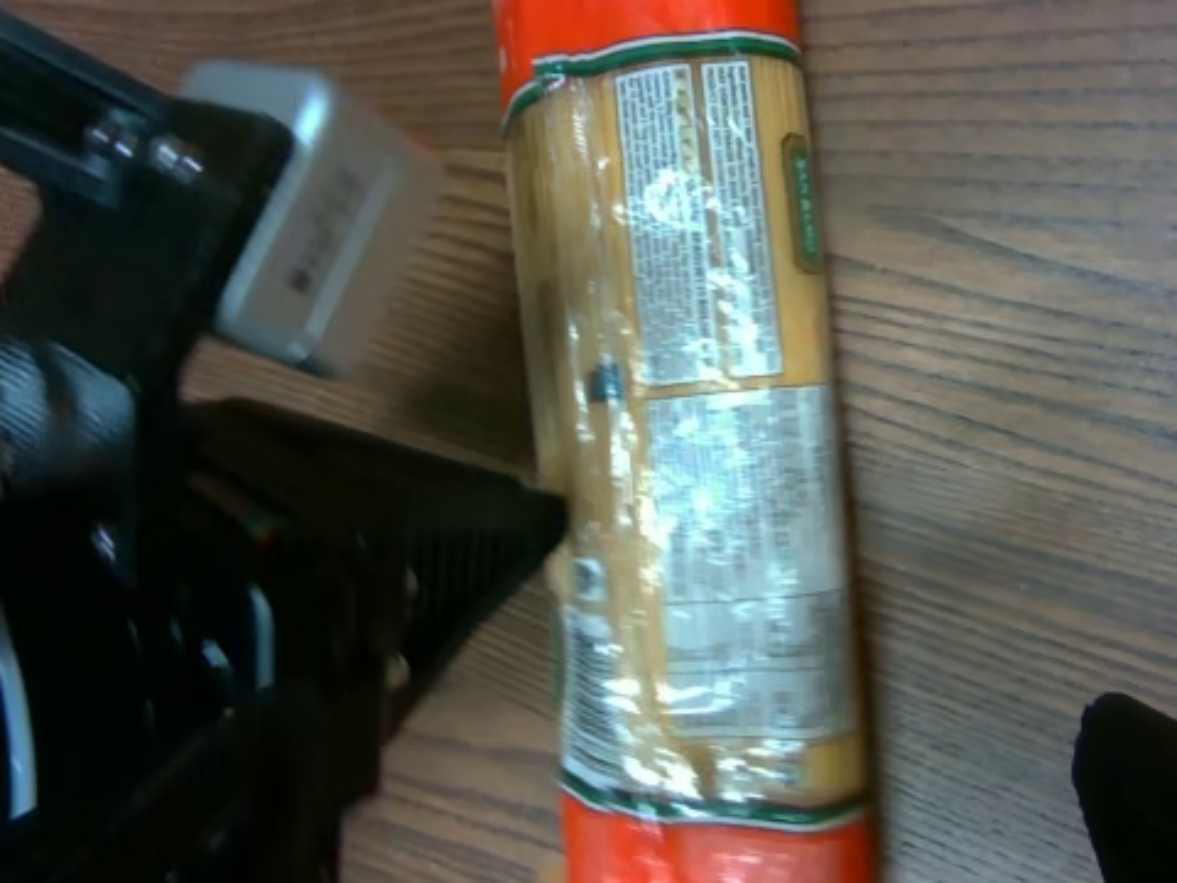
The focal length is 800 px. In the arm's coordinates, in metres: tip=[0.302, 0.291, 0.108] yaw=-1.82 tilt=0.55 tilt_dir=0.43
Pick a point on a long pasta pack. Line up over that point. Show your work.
Long pasta pack: at (670, 271)
Where the gripper would land: (858, 577)
Error right in the picture ~ -0.043 m
Error up in the picture ~ 0.074 m
Picture right, in the arm's axes = (cos(yaw), sin(yaw)) = (cos(-1.82), sin(-1.82)) = (-0.247, -0.969)
Picture up, in the arm's axes = (-sin(yaw), cos(yaw)) = (0.969, -0.247)
Move = error right * picture right + error up * picture up = -0.043 * (-0.247, -0.969) + 0.074 * (0.969, -0.247) = (0.082, 0.023) m
Target = tip + move = (0.302, 0.291) + (0.082, 0.023) = (0.384, 0.314) m
Length of the move = sqrt(0.082**2 + 0.023**2) = 0.085 m
Lined up already (within 0.02 m)? 0.085 >= 0.02, so no
